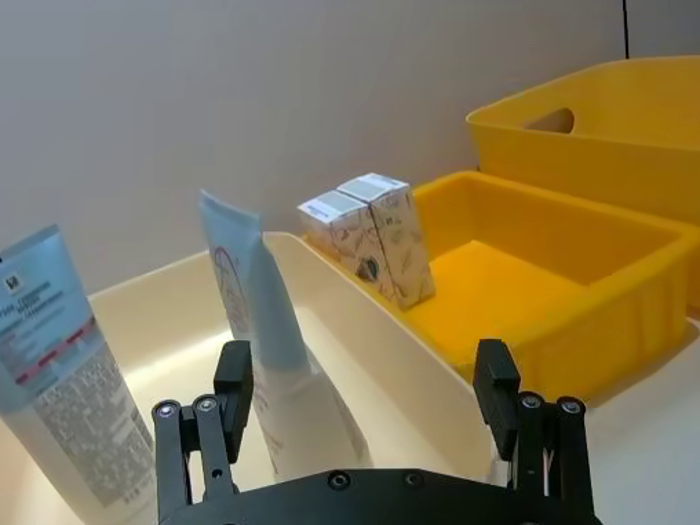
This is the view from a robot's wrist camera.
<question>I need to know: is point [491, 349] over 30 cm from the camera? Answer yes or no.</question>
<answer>no</answer>
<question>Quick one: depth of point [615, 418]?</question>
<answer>29.7 cm</answer>
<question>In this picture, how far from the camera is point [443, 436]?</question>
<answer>27.6 cm</answer>
